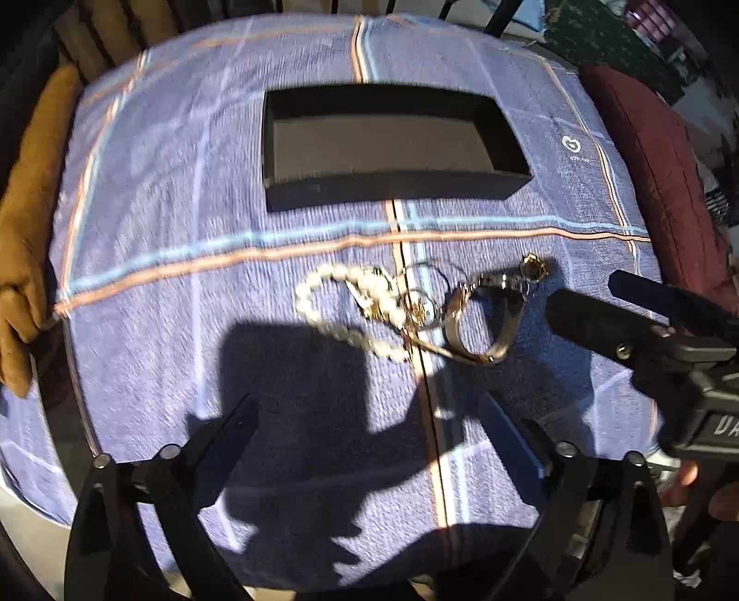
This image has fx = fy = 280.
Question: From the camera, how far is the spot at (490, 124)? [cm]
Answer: Depth: 19.9 cm.

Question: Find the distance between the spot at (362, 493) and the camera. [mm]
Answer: 156 mm from the camera.

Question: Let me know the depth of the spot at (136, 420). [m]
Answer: Estimated at 0.141 m.

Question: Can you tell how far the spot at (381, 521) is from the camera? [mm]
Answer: 154 mm or so.

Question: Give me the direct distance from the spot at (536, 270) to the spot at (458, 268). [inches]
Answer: 2.9 in or so.

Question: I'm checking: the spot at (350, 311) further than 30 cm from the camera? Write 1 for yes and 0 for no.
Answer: 0

